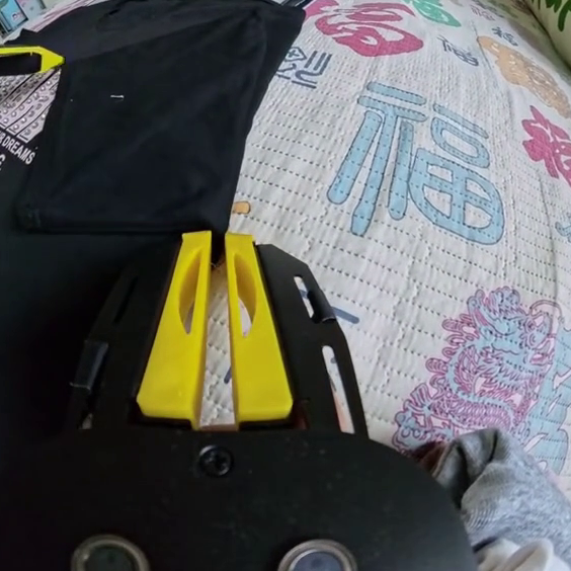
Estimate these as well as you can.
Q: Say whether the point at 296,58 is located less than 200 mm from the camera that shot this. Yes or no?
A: No.
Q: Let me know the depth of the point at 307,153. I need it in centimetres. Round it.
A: ~38 cm.
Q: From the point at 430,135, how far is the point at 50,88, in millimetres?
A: ~792 mm.
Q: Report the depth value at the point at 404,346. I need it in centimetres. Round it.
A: ~32 cm.
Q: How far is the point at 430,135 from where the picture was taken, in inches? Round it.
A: ~16 in.
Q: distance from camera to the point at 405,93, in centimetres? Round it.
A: ~44 cm.
